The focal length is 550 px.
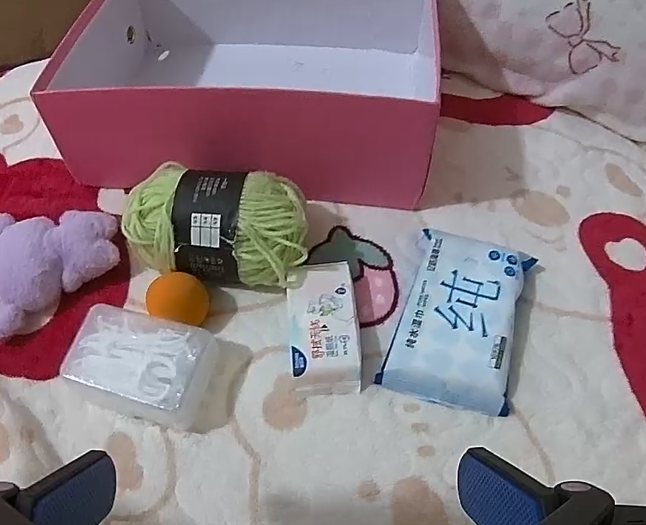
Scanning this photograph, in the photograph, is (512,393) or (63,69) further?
(63,69)

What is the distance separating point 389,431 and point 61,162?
14.23 inches

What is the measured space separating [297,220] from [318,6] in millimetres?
261

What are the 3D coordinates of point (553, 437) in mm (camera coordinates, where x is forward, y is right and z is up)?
(310, 145, -104)

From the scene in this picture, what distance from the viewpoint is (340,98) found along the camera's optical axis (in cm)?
33.4

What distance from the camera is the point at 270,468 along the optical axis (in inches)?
12.10

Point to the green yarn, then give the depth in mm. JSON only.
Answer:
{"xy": [213, 229], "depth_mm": 344}

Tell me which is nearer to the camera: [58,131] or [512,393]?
[512,393]

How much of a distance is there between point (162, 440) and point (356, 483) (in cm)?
12.1

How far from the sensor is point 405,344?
341 mm

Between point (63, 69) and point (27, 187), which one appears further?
point (27, 187)

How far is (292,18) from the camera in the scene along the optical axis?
50.5 centimetres

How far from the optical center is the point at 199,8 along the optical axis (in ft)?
1.64

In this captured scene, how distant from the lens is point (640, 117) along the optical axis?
17.63 inches

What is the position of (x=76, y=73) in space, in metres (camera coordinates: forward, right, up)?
(0.406, -0.198, 0.161)

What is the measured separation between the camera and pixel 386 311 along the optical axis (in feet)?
1.22

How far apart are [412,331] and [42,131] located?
39.2 cm

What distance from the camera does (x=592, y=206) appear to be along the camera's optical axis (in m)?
0.42

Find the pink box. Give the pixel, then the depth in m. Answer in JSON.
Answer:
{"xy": [236, 143], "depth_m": 0.378}
